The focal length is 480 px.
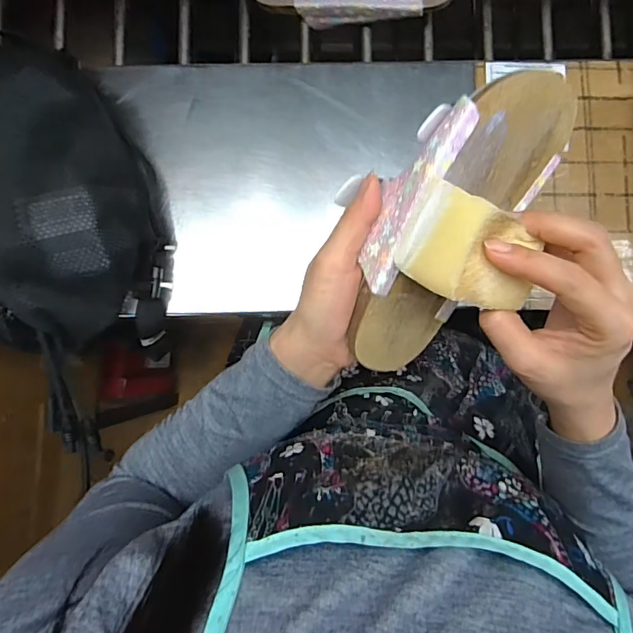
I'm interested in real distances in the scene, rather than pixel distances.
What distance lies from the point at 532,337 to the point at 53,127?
1.262 feet

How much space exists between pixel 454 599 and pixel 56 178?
0.396m

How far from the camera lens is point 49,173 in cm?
39.3

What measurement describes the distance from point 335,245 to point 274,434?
0.147m

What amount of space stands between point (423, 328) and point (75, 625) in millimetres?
221

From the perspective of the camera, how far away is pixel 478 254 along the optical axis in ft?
0.731

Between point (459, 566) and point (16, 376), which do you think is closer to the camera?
point (459, 566)

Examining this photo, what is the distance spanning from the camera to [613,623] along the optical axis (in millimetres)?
205

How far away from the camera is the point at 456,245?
0.736ft

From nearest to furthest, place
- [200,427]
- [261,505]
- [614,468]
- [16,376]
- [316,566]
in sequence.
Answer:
[316,566] → [261,505] → [614,468] → [200,427] → [16,376]

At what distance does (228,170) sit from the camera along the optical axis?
442 mm

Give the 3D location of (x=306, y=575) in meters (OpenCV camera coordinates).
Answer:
(-0.003, 0.111, 0.211)

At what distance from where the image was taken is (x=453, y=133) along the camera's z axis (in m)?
0.241

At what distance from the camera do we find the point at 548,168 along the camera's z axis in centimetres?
27.8

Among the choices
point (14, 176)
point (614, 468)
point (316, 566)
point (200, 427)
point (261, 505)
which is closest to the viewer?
point (316, 566)

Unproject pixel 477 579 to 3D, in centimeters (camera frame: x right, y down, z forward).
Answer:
(7.3, 11.7, 21.0)

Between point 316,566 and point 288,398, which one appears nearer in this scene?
point 316,566

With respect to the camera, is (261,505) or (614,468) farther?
(614,468)

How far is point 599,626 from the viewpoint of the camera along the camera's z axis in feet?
0.664

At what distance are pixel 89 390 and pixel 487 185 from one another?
73.9cm

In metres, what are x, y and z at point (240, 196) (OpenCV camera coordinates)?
(-0.067, -0.111, 0.443)

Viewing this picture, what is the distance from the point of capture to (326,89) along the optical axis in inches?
17.49

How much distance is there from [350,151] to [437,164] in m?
0.208
